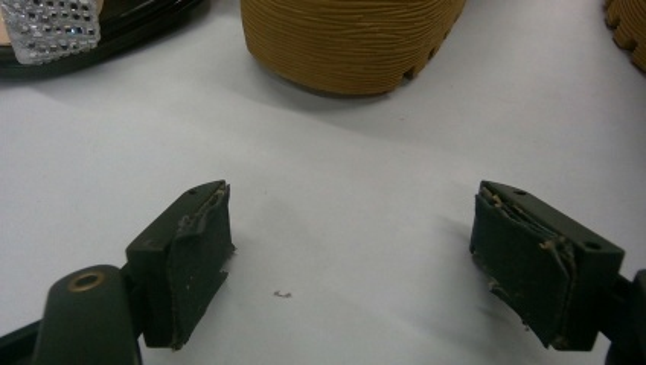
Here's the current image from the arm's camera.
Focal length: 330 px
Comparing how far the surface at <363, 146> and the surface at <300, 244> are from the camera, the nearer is the surface at <300, 244>.
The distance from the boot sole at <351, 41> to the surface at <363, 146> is 38 mm.
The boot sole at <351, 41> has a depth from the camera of 116 mm.
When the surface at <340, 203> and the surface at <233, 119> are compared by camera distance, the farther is the surface at <233, 119>.
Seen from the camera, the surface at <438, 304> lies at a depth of 94 mm.
